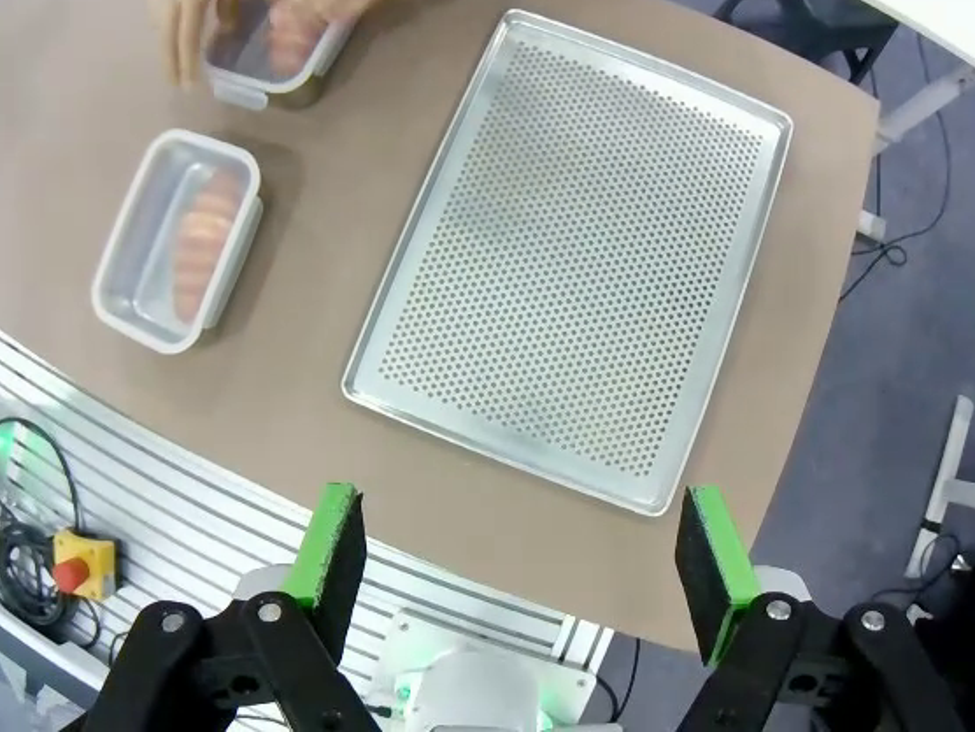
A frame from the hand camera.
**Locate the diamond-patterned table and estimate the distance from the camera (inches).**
The camera can't see the diamond-patterned table from here.

